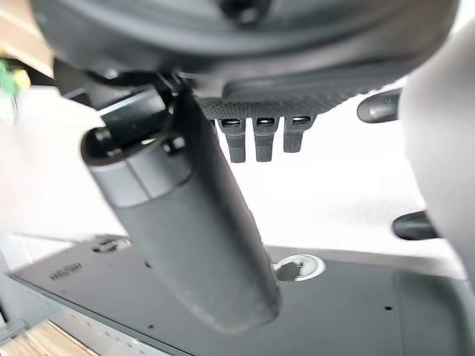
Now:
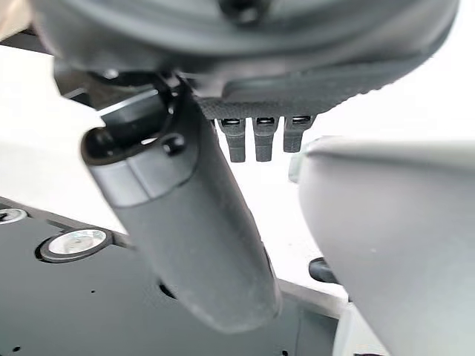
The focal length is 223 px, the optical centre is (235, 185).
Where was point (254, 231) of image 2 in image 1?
on the gripper
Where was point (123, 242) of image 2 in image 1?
hidden
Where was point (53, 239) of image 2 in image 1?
hidden
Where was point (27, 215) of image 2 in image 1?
hidden
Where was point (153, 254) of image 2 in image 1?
on the gripper
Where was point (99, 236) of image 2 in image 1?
hidden
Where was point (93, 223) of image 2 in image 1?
hidden
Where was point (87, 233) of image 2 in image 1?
hidden
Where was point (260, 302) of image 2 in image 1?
on the gripper
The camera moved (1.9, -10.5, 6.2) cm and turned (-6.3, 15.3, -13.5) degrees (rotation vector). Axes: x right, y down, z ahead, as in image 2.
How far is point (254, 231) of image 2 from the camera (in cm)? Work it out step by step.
Match in image 1: it moves with the camera, so can't triangulate
Depth by eye ≈ 7.6 cm
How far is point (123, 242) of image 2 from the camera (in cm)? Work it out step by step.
Match in image 1: hidden, so can't triangulate
Depth by eye ≈ 68.7 cm
